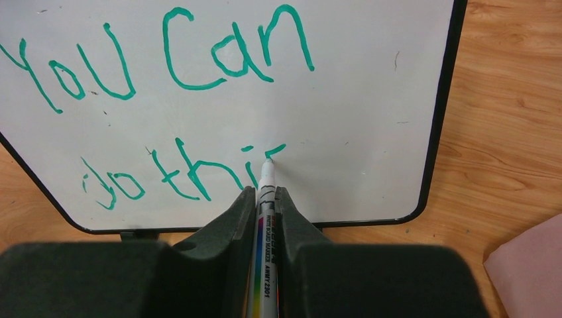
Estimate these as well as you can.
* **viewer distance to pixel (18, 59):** 182 millimetres.
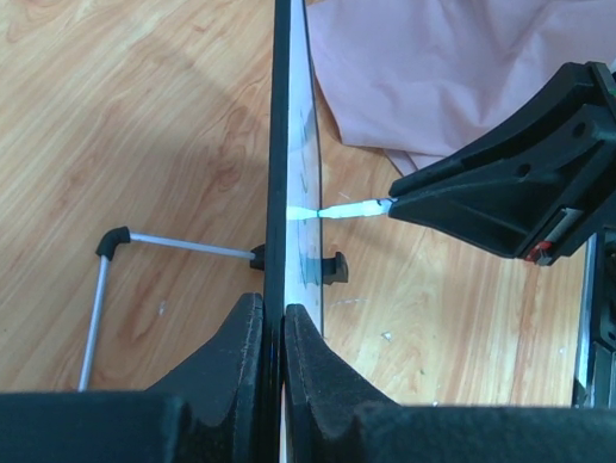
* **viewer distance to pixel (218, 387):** 81 millimetres.
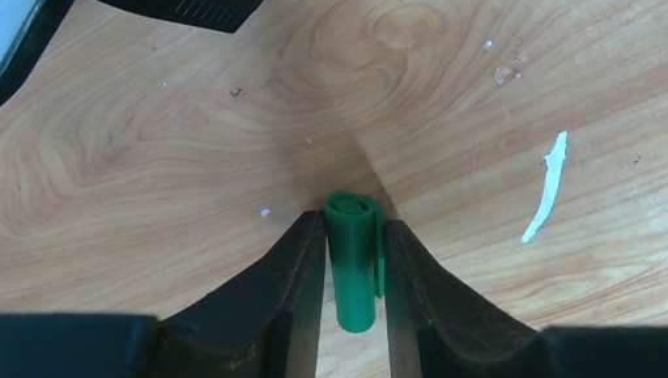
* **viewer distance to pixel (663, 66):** 123 millimetres.
